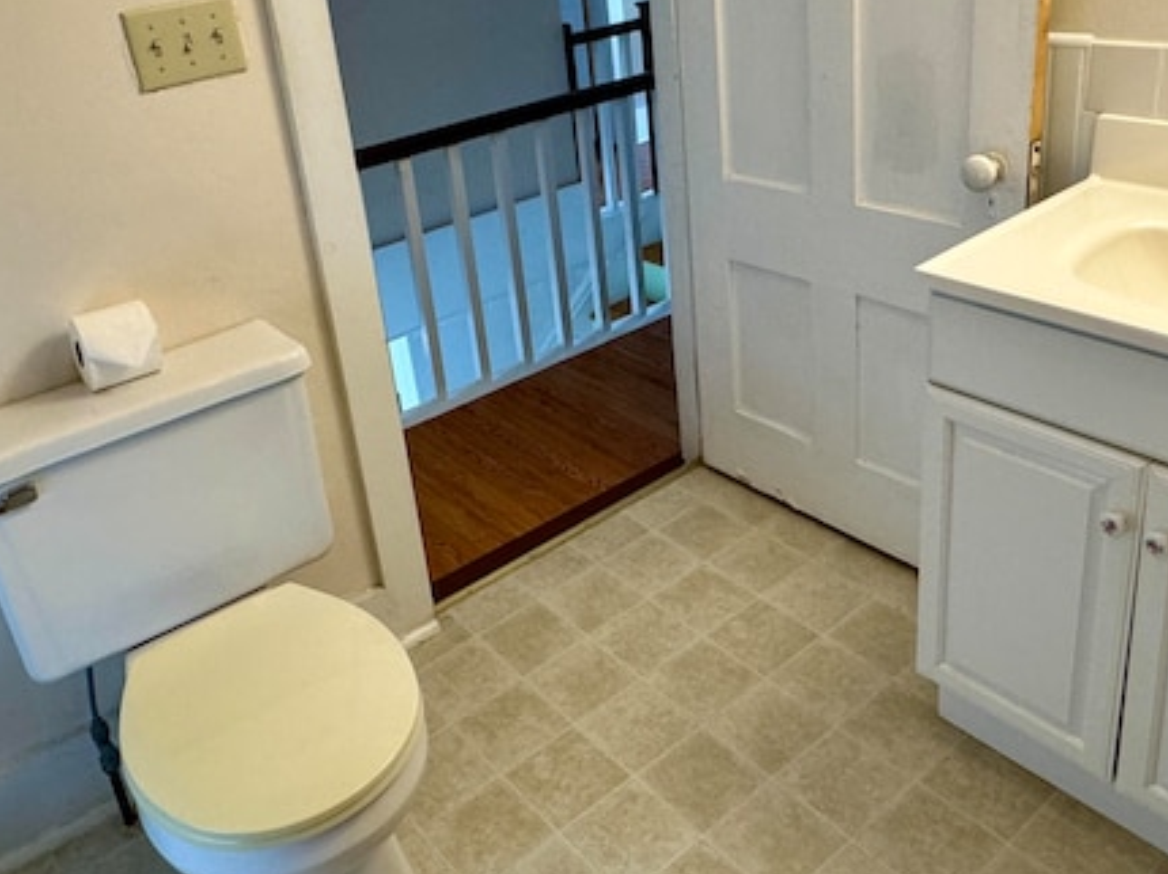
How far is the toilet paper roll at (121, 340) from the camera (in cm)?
155.3
